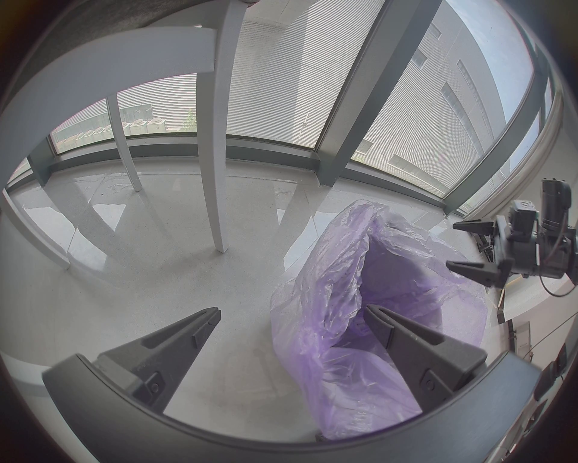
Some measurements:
From this vantage point, how far off is the spot at (309, 89)? Round it. Answer: 41 centimeters
From this vantage point, how far off is the spot at (247, 269)? Round it. Answer: 36 centimeters
From this vantage point, how far off is the spot at (401, 139)? Round it. Answer: 61 centimeters
From this vantage point, how far off is the spot at (216, 302)? Round it. Answer: 30 centimeters
From this vantage point, how far off is the spot at (253, 223)? Round it. Answer: 43 centimeters
From this vantage point, how far off is the spot at (257, 155)? Round it. Answer: 55 centimeters
How far is the spot at (188, 123) from me, looking through this camera? Round it. Answer: 44 centimeters
